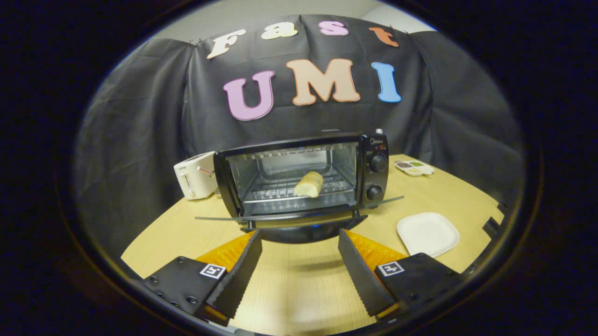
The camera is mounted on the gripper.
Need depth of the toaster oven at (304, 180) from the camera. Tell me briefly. The camera is 31.1 cm from the toaster oven at (304, 180).
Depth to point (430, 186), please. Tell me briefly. I'd say 37.7 cm.
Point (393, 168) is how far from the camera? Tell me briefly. Its depth is about 57.4 cm.
